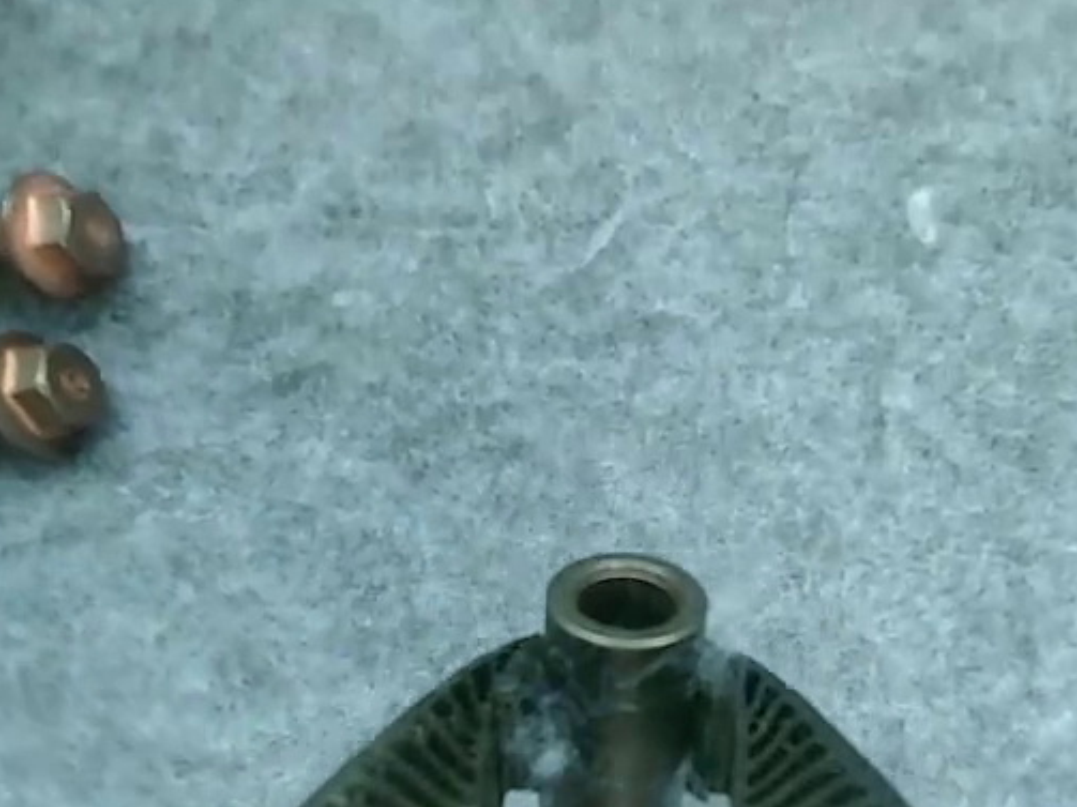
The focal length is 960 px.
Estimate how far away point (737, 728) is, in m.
0.107
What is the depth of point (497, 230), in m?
0.165
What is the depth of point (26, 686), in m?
0.169
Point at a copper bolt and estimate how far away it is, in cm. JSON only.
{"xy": [56, 232], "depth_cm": 15.4}
